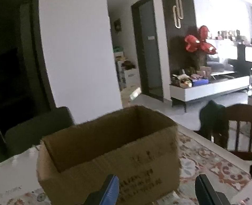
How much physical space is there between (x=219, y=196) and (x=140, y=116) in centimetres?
30.6

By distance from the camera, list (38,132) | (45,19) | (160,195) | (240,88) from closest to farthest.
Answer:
(160,195)
(38,132)
(45,19)
(240,88)

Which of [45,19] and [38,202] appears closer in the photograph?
[38,202]

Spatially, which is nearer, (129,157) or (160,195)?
(129,157)

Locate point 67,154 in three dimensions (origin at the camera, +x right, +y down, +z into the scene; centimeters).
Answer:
(-13.0, 10.5, 32.4)

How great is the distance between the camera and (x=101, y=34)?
1352 millimetres

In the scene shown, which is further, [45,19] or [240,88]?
[240,88]

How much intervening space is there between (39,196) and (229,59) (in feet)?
12.289

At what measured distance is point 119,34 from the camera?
13.516ft

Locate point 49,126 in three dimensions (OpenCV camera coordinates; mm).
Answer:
(-351, 91, 674)

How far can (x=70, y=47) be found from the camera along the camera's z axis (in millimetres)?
1282

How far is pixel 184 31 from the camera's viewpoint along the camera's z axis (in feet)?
8.024

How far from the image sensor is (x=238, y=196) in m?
0.223

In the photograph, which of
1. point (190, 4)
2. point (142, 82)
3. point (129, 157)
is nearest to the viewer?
point (129, 157)

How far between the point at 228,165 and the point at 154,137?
0.784ft

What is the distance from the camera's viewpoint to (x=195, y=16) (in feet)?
8.015

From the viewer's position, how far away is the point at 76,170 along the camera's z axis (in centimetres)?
19.2

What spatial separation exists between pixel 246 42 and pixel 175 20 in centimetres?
207.2

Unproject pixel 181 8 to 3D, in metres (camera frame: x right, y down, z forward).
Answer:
(0.813, -1.616, 2.278)

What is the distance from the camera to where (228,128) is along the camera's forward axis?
538 mm

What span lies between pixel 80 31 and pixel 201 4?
239.8 cm

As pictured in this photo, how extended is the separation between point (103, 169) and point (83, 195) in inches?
2.14

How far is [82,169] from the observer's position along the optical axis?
0.195m
